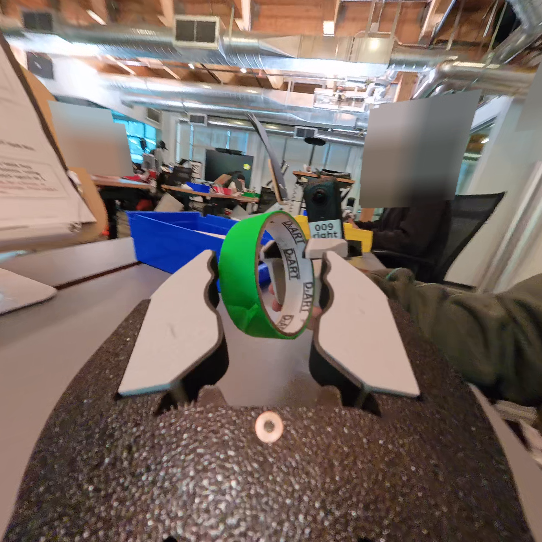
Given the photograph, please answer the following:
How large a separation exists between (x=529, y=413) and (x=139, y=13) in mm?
6164

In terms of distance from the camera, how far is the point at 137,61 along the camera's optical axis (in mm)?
4516

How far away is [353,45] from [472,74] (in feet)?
4.60

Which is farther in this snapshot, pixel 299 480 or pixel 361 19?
pixel 361 19

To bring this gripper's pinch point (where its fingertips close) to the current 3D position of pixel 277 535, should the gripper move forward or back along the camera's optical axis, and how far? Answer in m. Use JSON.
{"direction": "back", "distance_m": 0.107}

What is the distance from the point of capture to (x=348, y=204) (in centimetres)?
401.9

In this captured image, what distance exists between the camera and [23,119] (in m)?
0.28

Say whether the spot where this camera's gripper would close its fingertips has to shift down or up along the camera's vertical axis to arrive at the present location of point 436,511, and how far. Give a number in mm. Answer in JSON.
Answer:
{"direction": "down", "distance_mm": 51}

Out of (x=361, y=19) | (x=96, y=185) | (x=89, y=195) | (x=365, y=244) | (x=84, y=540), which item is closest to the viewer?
(x=84, y=540)

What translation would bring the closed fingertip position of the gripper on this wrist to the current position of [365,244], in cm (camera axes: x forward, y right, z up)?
(67.5, 34.0, 8.5)

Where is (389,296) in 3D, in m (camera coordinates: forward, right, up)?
(0.314, 0.164, -0.035)

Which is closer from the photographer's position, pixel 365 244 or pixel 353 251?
pixel 353 251

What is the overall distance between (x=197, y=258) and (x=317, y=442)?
0.09 metres

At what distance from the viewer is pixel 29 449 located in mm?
151

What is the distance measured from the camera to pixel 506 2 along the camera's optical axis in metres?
2.39

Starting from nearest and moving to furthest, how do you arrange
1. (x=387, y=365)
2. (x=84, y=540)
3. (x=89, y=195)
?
(x=84, y=540), (x=387, y=365), (x=89, y=195)

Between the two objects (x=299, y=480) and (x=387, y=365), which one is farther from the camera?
(x=387, y=365)

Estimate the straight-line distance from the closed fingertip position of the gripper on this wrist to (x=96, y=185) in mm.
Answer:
2117

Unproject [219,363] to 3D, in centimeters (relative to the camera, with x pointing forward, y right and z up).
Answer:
(7.2, -1.6, -2.9)

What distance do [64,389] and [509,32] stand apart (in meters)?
4.72

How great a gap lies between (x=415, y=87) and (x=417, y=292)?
4511mm

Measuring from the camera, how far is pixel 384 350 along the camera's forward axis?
2.76 inches

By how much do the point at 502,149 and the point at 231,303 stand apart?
4543 mm

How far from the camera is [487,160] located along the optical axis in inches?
122.24

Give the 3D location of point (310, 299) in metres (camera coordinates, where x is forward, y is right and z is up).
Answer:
(0.180, 0.032, -0.023)

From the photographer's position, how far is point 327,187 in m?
0.28

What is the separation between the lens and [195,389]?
6.7cm
